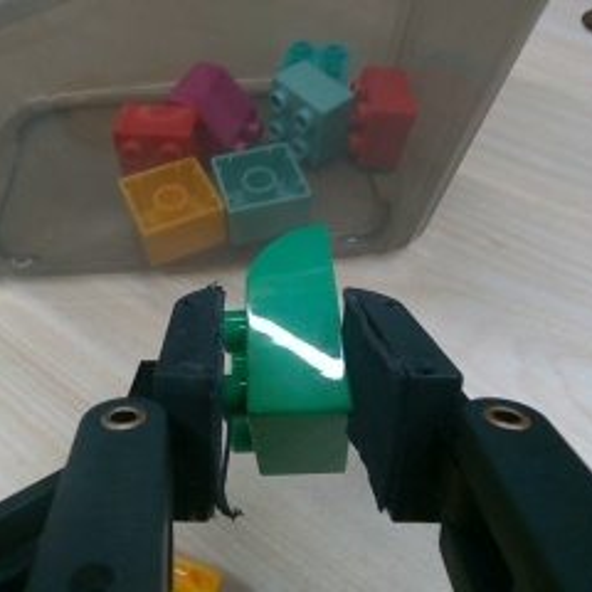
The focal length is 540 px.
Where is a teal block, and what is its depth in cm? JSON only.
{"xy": [262, 186], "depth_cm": 17.6}
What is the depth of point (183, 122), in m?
0.149
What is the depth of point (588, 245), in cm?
22.0
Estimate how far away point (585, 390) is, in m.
0.181
